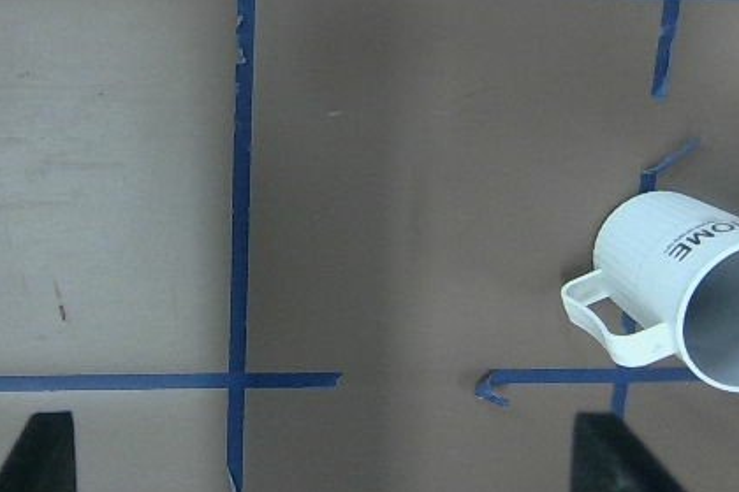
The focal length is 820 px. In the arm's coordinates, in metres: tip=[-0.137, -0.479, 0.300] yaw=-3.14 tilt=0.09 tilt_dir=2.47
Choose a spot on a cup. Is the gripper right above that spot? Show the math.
Cup: pixel (717, 290)
Spot straight below the gripper: (242, 152)
Error right in the image ≈ 0.266 m
Error up in the image ≈ -0.083 m
Image right, in the arm's axes = (cos(yaw), sin(yaw)) = (cos(-3.14), sin(-3.14)) = (-1.000, -0.002)
Image up, in the arm's axes = (-sin(yaw), cos(yaw)) = (0.002, -1.000)
Move = error right * image right + error up * image up = 0.266 * (-1.000, -0.002) + (-0.083) * (0.002, -1.000) = (-0.266, 0.082) m
Goal = tip + move = (-0.137, -0.479) + (-0.266, 0.082) = (-0.403, -0.397) m
Distance to move = sqrt((-0.266)^2 + 0.082^2) = 0.278 m
Lined up (within 0.02 m)? 0.278 >= 0.02, so no
